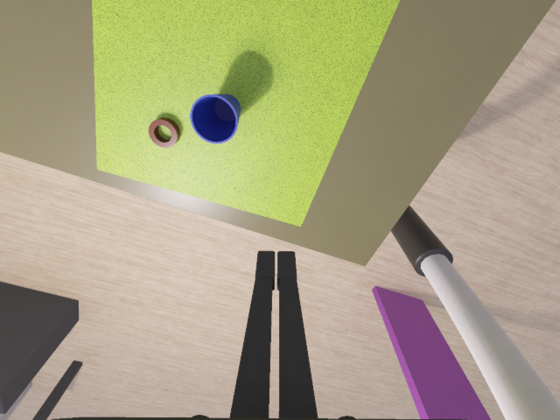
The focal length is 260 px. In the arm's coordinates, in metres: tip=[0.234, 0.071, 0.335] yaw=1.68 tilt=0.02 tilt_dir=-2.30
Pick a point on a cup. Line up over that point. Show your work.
Cup: pixel (215, 117)
Spot straight below the gripper: (281, 115)
Offset right in the picture ≈ -0.119 m
Offset up in the picture ≈ -0.003 m
Picture right, in the arm's axes = (cos(yaw), sin(yaw)) = (cos(1.68), sin(1.68)) = (-0.109, 0.994)
Picture up, in the arm's axes = (-sin(yaw), cos(yaw)) = (-0.994, -0.109)
Move = offset right * picture right + offset up * picture up = -0.119 * (-0.109, 0.994) + (-0.003) * (-0.994, -0.109) = (0.016, -0.118) m
Goal = tip + move = (0.234, 0.071) + (0.016, -0.118) = (0.250, -0.047) m
Length of the move = sqrt(0.016^2 + (-0.118)^2) = 0.119 m
Already lined up (within 0.02 m)? 0.119 >= 0.02, so no
